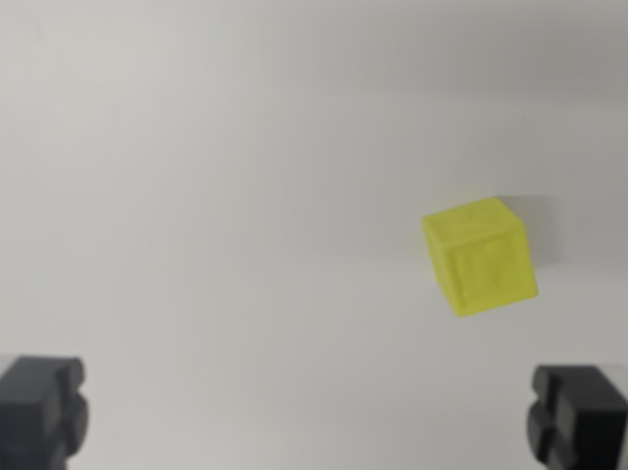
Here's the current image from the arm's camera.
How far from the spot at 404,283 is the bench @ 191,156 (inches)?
7.1 inches

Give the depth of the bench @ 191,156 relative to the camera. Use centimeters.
39.1 centimeters

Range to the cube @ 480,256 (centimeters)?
36.9 centimeters

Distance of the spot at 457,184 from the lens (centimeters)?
39.9 centimeters

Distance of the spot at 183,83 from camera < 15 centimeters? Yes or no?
No

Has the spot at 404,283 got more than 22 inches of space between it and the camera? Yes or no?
No

